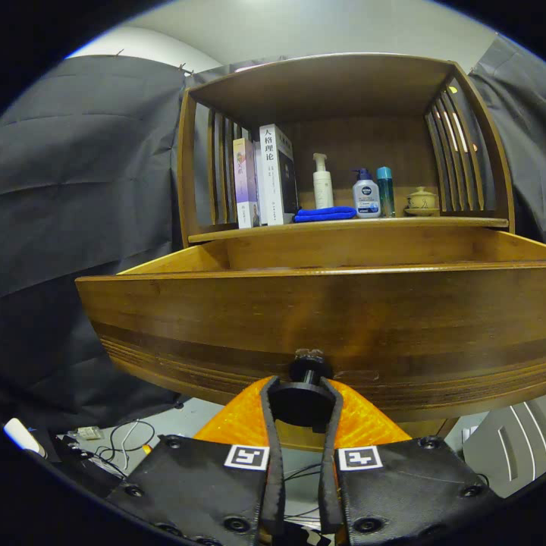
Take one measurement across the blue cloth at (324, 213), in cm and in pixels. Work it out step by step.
True size ≈ 13.4 cm
Edge pixels: (294, 216), (356, 211)
Size in pixels = sqrt((356 - 294)^2 + (216 - 211)^2) = 62 px
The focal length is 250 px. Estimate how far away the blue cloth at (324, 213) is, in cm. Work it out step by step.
Distance = focal length * true size / size in pixels = 250 * 13.4 / 62 = 54.0 cm
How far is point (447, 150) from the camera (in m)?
0.437
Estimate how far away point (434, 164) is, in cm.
54.6
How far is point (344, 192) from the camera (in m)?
0.633
